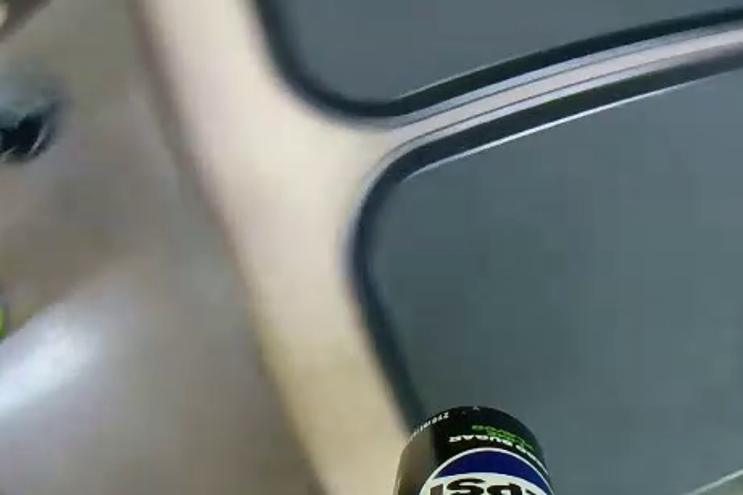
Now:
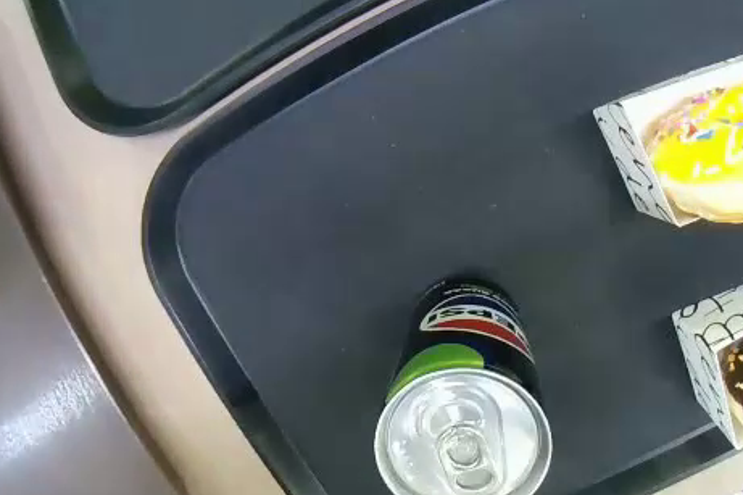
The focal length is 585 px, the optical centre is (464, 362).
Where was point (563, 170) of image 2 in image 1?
[721, 234]
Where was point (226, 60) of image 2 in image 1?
[451, 80]
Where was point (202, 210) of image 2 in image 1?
[404, 219]
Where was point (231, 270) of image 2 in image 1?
[424, 280]
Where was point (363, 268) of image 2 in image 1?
[551, 295]
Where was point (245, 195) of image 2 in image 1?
[452, 212]
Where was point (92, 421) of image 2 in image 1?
[224, 415]
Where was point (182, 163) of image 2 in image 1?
[393, 170]
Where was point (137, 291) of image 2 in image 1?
[313, 287]
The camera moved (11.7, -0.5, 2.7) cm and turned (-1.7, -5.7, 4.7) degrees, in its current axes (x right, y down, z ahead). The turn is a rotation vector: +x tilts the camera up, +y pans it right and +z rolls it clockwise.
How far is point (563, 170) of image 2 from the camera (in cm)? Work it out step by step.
Match in image 1: (721, 234)
Lens distortion: too large to triangulate
Estimated depth ≈ 24.9 cm
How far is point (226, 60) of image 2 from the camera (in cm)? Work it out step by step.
Match in image 1: (451, 80)
Lens distortion: too large to triangulate
Estimated depth ≈ 22.9 cm
